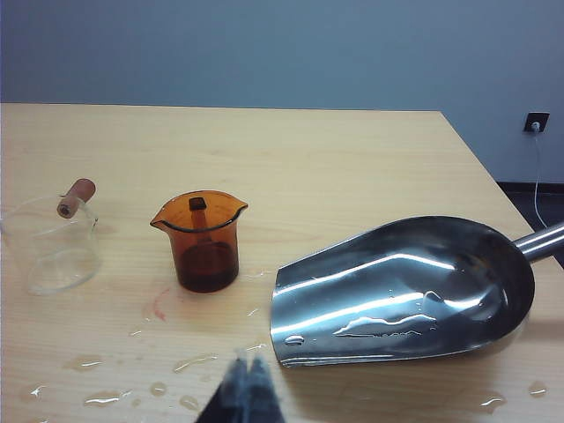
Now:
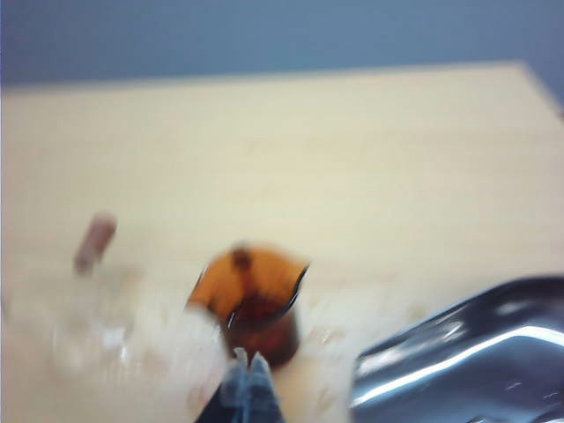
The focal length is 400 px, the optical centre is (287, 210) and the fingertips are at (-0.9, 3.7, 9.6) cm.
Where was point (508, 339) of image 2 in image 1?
[389, 260]
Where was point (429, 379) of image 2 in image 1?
[329, 283]
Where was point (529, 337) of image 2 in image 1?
[404, 259]
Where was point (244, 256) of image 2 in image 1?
[200, 201]
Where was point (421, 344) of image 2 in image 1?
[326, 262]
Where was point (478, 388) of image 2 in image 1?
[364, 290]
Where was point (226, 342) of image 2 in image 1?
[179, 267]
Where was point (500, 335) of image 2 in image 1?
[383, 257]
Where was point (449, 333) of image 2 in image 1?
[347, 255]
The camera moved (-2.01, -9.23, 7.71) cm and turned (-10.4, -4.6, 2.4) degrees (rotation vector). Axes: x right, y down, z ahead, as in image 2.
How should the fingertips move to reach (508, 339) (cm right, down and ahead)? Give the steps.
Same point in image 1: (389, 260)
Lens distortion: small
Without the rotation = (389, 260) rotated by (10.4, 4.6, -2.4) degrees = (424, 182)
Parallax in y = 182 − 339 = -157 px
Pixels from centre = 182 − 210 = -28 px
Depth = (focal length × move down − pixels from centre × move ahead) / parallax = (400 × (-9.23) − (-28) × 7.71) / (-157) = (-3692 − (-215.88)) / (-157) = -3476.12 / (-157) = 22.1 cm
Right of the camera = (x − centre x) × depth / focal length = (508 − 287) × 22.1 / 400 = 12.2 cm
Down from the camera = (y − centre y) × depth / focal length = (339 − 210) × 22.1 / 400 = 7.1 cm
From the fingertips = (right, down, depth) − fingertips = (12.2, 7.1, 22.1) − (-0.9, 3.7, 9.6) = (13.1, 3.4, 12.5) cm
If I closed now, would that point be between the fingertips? no
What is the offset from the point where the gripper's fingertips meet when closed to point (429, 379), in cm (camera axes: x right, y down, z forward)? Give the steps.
Same point in image 1: (329, 283)
Lens distortion: small
Without the rotation = (329, 283) rotated by (10.4, 4.6, -2.4) degrees = (362, 208)
Parallax in y = 208 − 379 = -171 px
Pixels from centre = 208 − 210 = -2 px
Depth = (focal length × move down − pixels from centre × move ahead) / parallax = (400 × (-9.23) − (-2) × 7.71) / (-171) = (-3692 − (-15.42)) / (-171) = -3676.58 / (-171) = 21.5 cm
Right of the camera = (x − centre x) × depth / focal length = (429 − 287) × 21.5 / 400 = 7.6 cm
Down from the camera = (y − centre y) × depth / focal length = (379 − 210) × 21.5 / 400 = 9.1 cm
From the fingertips = (right, down, depth) − fingertips = (7.6, 9.1, 21.5) − (-0.9, 3.7, 9.6) = (8.5, 5.4, 11.9) cm
If I closed now, would that point be between the fingertips? no
